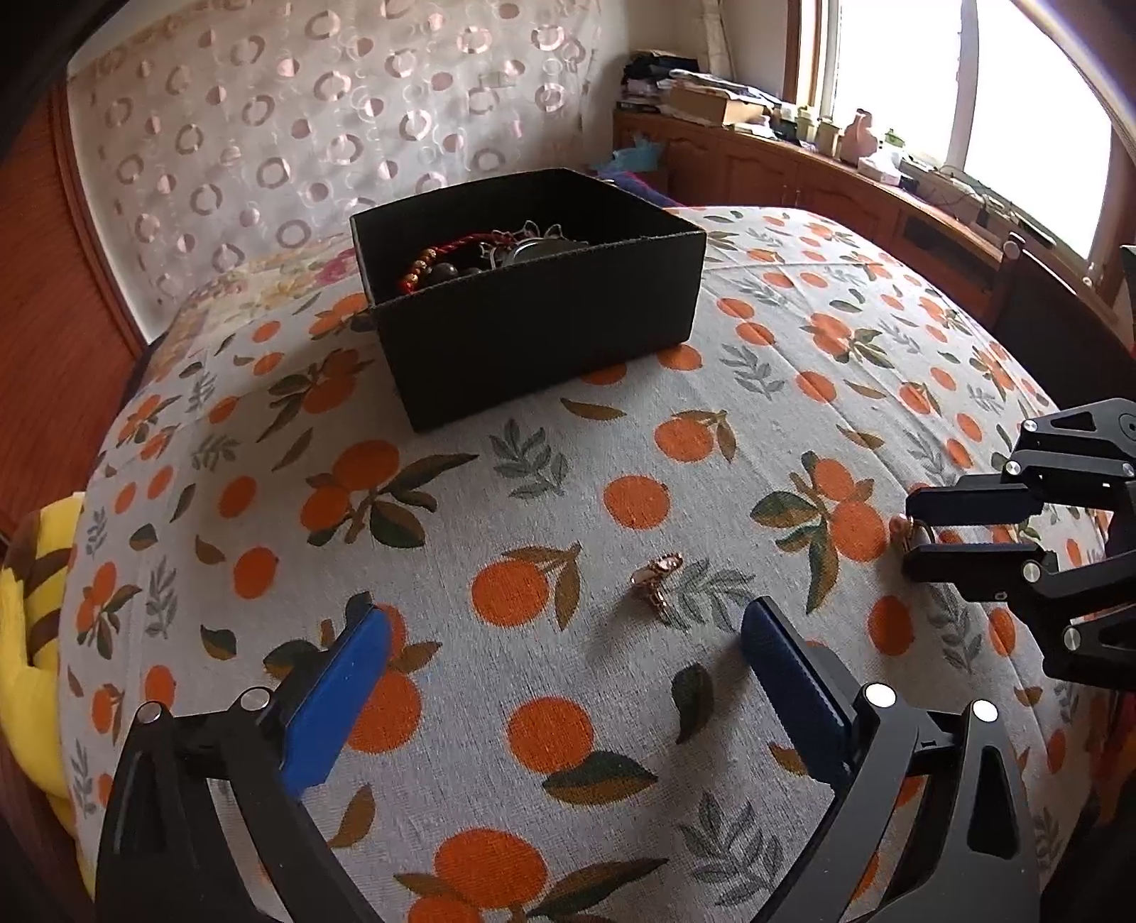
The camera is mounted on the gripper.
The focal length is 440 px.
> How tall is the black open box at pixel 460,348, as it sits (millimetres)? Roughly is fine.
56 mm
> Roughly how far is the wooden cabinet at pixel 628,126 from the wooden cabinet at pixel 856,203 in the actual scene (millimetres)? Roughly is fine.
1238 mm
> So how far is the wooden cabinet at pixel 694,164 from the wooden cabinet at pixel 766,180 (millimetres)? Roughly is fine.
385 mm
